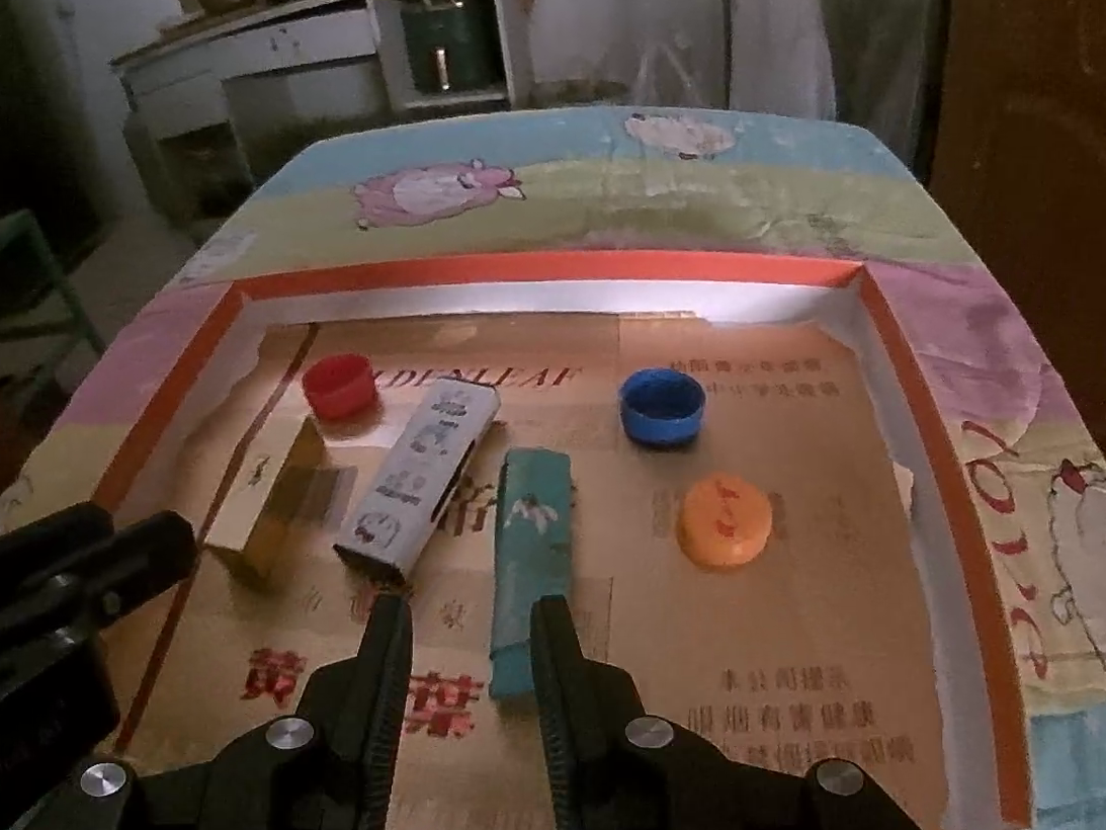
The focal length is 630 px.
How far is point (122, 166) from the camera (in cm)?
217.3
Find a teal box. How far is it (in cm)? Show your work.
Pixel: (533, 557)
Edges: (494, 574), (572, 578)
Apparent size = sqrt((572 - 494)**2 + (578 - 574)**2) = 78 px
Physical size ~ 2.2 cm
Depth = focal length * physical size / apparent size = 630 * 2.2 / 78 = 17.8 cm
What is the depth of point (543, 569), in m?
0.175
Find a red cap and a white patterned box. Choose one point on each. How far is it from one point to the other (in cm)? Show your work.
Red cap: at (338, 384), depth ~ 25.3 cm
White patterned box: at (421, 477), depth ~ 20.3 cm
Offset in the image plane ~ 5.3 cm
Depth offset = 25.3 - 20.3 = 5.0 cm
Distance = sqrt(offset in the image plane**2 + depth offset**2) = sqrt(5.3**2 + 5.0**2) = 7.3 cm
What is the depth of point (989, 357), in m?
0.220
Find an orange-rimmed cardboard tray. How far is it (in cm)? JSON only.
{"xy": [546, 271], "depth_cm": 26.0}
